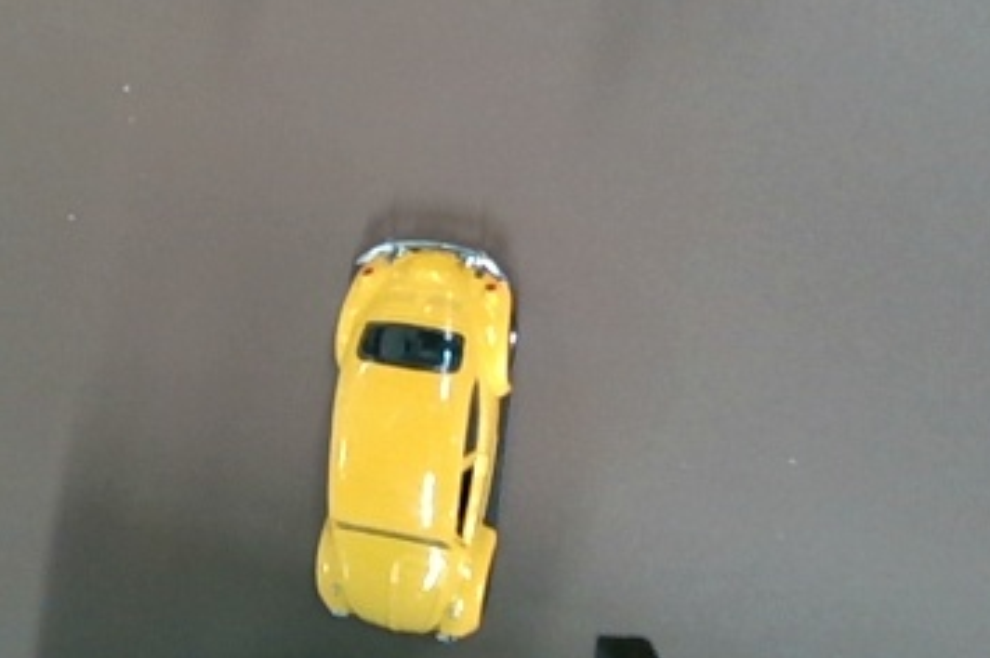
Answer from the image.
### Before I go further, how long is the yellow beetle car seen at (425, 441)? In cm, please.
10.4 cm

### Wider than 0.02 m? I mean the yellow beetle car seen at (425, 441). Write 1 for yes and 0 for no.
1

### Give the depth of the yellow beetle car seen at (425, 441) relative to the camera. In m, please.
0.267 m

